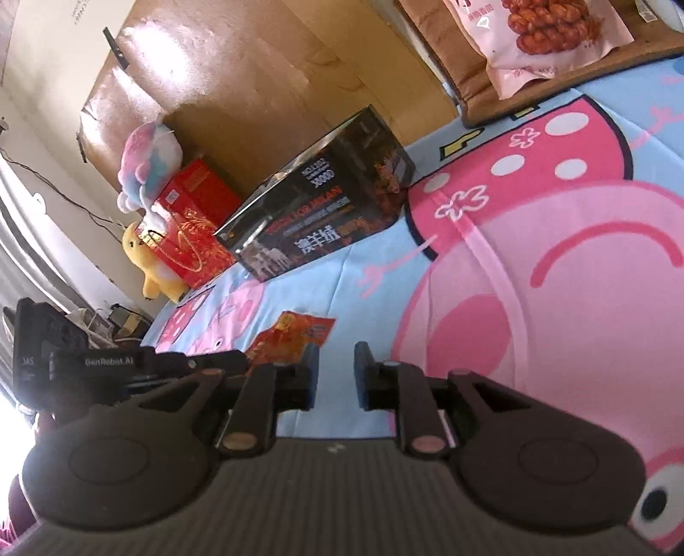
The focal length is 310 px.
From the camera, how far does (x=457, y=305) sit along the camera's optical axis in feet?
0.489

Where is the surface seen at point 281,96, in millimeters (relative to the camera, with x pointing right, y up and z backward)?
(-80, 278, -441)

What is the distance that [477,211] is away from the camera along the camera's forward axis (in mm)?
188

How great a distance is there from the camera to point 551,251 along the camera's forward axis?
0.414ft

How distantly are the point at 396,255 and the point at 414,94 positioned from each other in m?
0.315

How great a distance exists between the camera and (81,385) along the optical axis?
15.0 cm

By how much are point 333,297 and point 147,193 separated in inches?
17.18

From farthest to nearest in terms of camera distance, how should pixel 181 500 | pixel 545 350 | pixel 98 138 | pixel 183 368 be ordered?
pixel 98 138 → pixel 183 368 → pixel 545 350 → pixel 181 500

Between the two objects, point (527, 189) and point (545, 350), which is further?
point (527, 189)

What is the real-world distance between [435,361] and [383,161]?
194 millimetres

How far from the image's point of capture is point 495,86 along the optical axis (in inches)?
11.43

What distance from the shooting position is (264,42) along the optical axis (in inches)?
14.72

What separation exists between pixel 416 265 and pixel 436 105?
1.073ft

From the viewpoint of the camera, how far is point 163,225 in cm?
49.8

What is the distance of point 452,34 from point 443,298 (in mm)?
367

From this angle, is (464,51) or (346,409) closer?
(346,409)

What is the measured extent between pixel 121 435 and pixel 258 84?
0.513 meters

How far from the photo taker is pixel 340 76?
1.315 feet

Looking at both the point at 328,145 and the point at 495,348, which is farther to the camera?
the point at 328,145

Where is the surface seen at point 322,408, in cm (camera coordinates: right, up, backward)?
(-0.6, -7.3, -16.4)

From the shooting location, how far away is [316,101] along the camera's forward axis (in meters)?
0.440

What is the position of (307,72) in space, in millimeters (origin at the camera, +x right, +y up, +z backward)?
(-38, 297, -403)

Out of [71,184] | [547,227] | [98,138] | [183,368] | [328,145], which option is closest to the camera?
[547,227]
